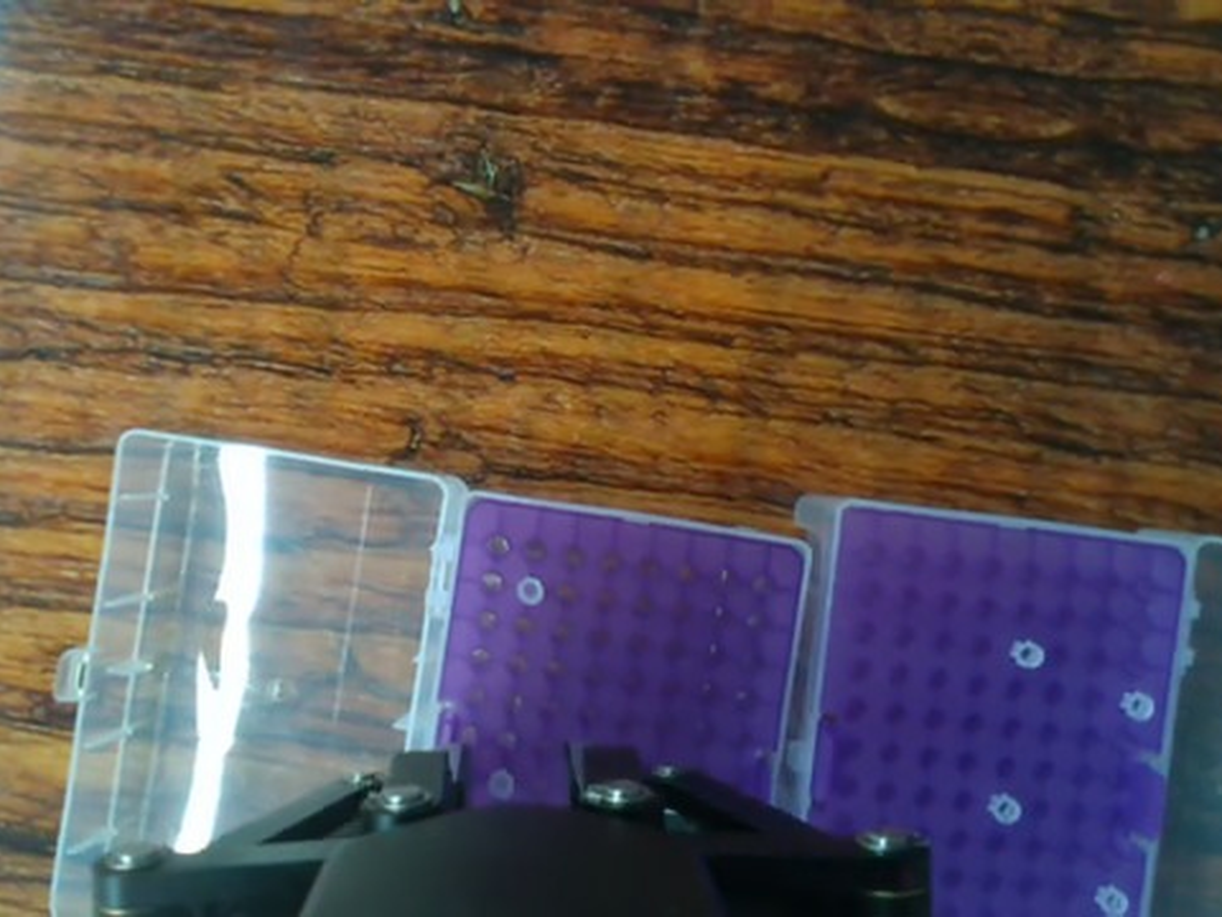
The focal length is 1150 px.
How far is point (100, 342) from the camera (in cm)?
30.8
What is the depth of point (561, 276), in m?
0.308
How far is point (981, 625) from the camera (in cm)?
26.3
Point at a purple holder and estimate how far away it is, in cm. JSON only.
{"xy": [625, 612], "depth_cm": 26.5}
